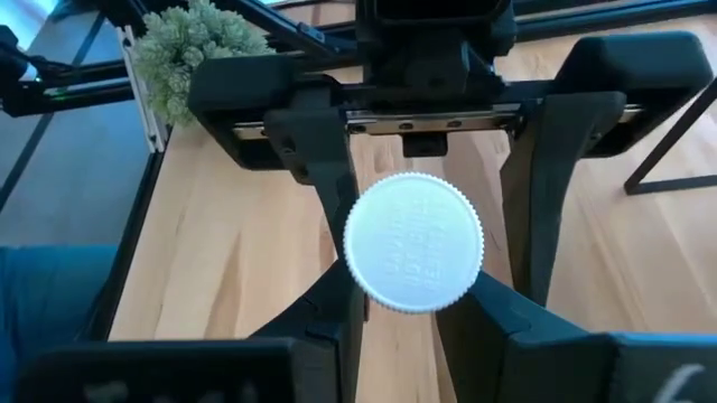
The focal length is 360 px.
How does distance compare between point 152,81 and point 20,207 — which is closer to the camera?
point 152,81

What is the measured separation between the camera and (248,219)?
0.399 metres

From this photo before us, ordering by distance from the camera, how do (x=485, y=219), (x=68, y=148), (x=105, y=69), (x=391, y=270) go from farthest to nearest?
(x=68, y=148), (x=105, y=69), (x=485, y=219), (x=391, y=270)

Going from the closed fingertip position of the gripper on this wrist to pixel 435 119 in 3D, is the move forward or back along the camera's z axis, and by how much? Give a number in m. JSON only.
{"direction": "forward", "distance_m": 0.046}

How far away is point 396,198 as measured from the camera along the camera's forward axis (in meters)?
0.071

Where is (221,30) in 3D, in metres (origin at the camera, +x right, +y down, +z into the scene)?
(-0.150, -0.177, 0.372)

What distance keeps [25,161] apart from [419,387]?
2228 mm

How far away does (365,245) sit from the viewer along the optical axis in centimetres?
6.9

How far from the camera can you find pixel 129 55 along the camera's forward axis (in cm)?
44.7

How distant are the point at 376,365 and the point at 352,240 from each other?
0.890ft

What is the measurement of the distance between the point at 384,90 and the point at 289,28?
358 mm

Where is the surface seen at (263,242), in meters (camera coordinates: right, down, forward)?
(-0.108, 0.043, 0.382)

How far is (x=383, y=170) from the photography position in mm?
405

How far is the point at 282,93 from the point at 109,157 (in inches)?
74.74

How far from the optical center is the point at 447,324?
3.39 inches

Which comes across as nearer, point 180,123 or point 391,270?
point 391,270

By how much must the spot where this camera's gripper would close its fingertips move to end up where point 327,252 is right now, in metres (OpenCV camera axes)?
(-0.050, 0.032, 0.256)

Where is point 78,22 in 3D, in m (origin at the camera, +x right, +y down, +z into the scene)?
(-1.904, -1.185, 2.371)

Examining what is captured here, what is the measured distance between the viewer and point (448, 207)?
70mm

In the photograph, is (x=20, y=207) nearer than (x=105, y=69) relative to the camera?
No

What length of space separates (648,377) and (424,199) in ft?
0.141

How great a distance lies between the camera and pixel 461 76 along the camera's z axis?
0.142m

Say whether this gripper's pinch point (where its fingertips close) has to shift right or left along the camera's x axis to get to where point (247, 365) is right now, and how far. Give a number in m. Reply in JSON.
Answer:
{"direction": "left", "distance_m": 0.022}

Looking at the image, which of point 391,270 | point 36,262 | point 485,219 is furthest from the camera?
point 36,262

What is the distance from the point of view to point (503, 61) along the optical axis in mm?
461

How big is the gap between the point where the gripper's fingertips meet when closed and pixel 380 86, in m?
0.077

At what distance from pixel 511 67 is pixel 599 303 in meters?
0.296
